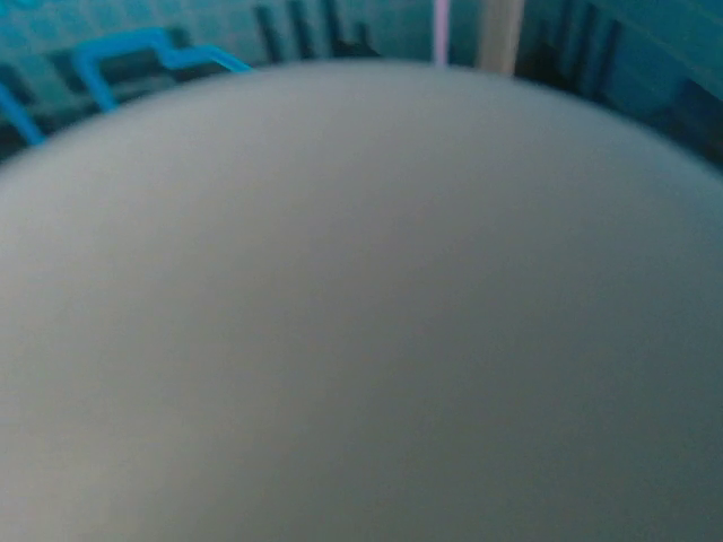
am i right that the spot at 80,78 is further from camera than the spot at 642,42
yes

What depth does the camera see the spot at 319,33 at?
about 585 millimeters

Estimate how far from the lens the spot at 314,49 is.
about 598 millimeters

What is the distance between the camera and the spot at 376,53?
about 620 millimeters

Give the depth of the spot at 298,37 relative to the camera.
about 585 millimeters

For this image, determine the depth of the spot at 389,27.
about 597 millimeters

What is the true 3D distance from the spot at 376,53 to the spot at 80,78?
about 393 millimeters

